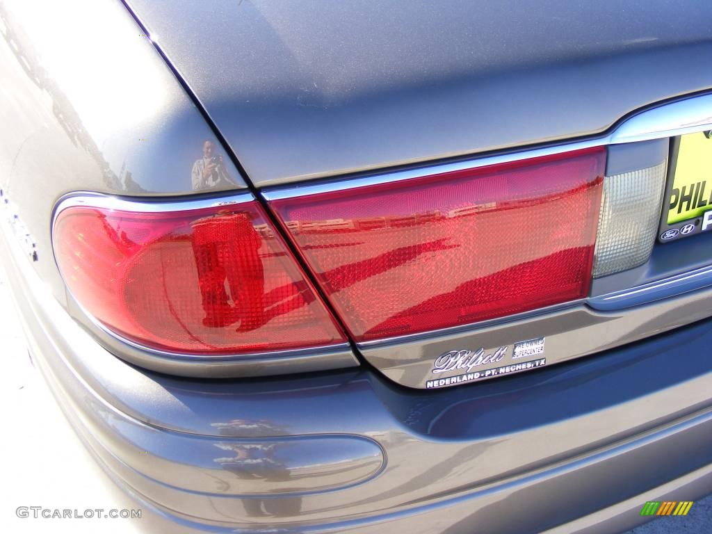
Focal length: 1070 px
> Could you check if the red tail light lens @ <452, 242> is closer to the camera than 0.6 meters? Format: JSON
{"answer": false}
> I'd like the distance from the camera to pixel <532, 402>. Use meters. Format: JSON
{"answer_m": 1.357}
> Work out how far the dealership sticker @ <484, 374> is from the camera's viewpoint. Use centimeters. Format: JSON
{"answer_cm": 135.9}
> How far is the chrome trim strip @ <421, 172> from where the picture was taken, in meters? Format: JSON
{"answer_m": 1.219}
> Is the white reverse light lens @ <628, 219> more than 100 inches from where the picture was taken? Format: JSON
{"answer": false}
